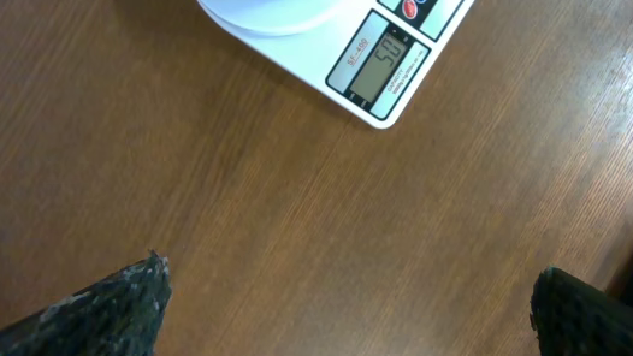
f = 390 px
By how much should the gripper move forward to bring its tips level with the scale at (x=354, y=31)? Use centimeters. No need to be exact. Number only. 23
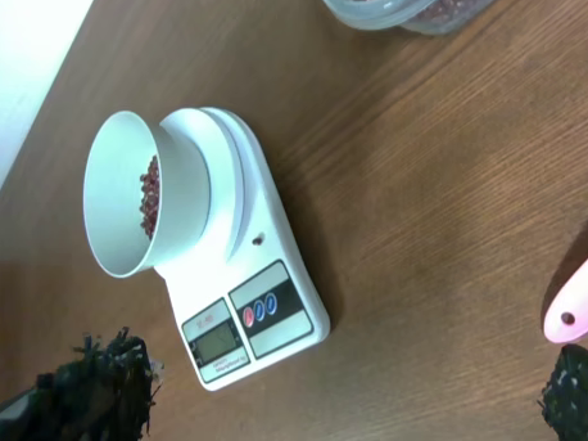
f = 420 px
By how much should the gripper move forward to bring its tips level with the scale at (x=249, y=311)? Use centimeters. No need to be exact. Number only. 18
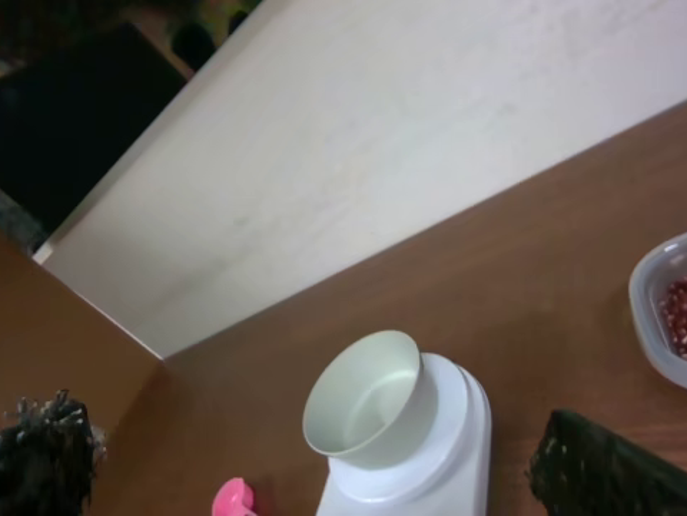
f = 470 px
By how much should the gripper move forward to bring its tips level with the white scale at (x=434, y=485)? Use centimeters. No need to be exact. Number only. 17
